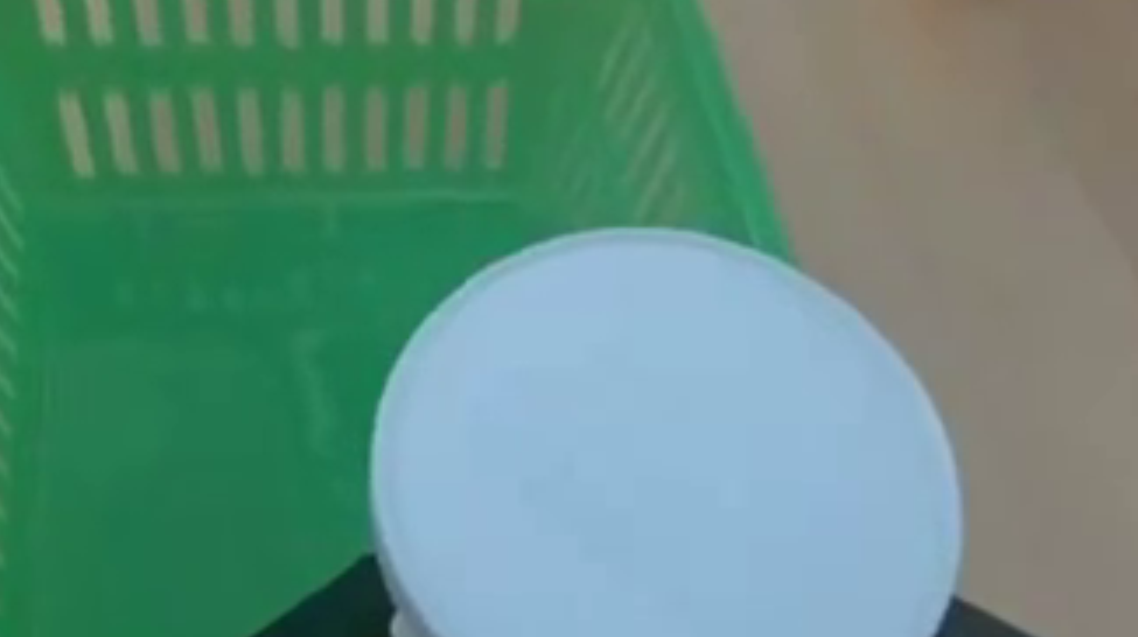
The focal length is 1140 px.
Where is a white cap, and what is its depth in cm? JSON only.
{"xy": [667, 470], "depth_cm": 8.7}
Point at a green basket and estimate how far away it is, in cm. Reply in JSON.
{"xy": [215, 92], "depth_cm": 18.5}
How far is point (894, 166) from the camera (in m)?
0.23
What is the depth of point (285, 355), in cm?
19.0
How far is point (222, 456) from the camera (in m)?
0.18
